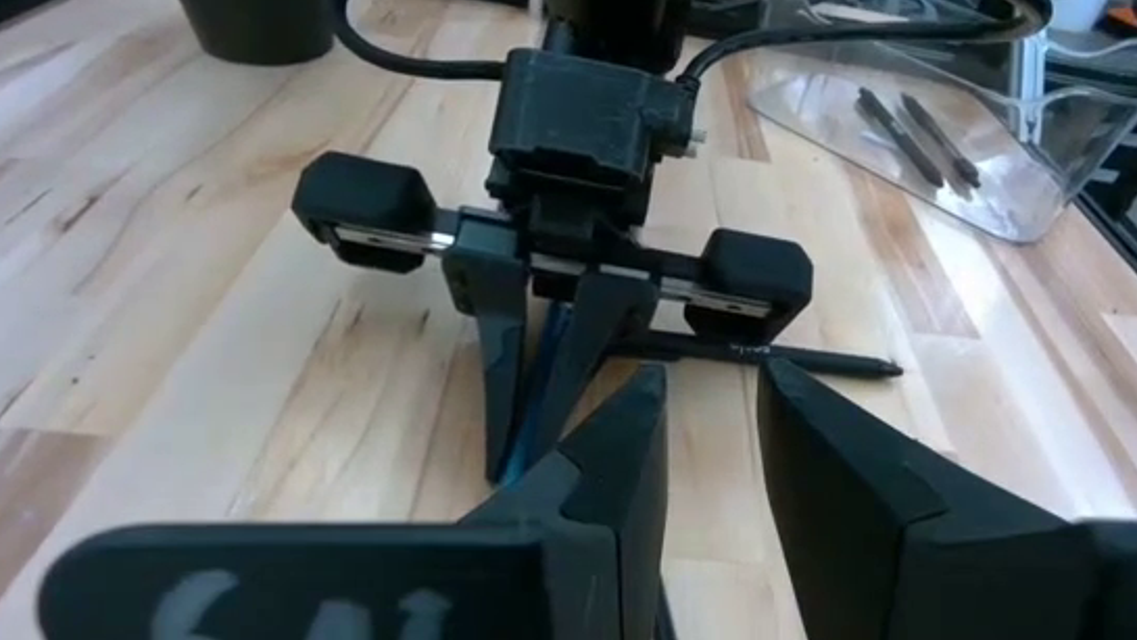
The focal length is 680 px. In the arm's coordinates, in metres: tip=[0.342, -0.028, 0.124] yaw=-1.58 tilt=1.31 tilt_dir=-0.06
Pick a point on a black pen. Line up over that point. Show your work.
Black pen: pixel (656, 347)
Where the gripper would land: below the image
Offset right in the image ≈ 0.015 m
Offset up in the image ≈ 0.143 m
Image right, in the arm's axes = (cos(yaw), sin(yaw)) = (cos(-1.58), sin(-1.58)) = (-0.009, -1.000)
Image up, in the arm's axes = (-sin(yaw), cos(yaw)) = (1.000, -0.009)
Move = offset right × image right + offset up × image up = 0.015 × (-0.009, -1.000) + 0.143 × (1.000, -0.009) = (0.143, -0.016) m
Target = tip + move = (0.342, -0.028) + (0.143, -0.016) = (0.485, -0.044) m
Length of the move = √(0.143² + (-0.016)²) = 0.144 m
Already lined up (within 0.02 m)? 0.144 ≥ 0.02, so no
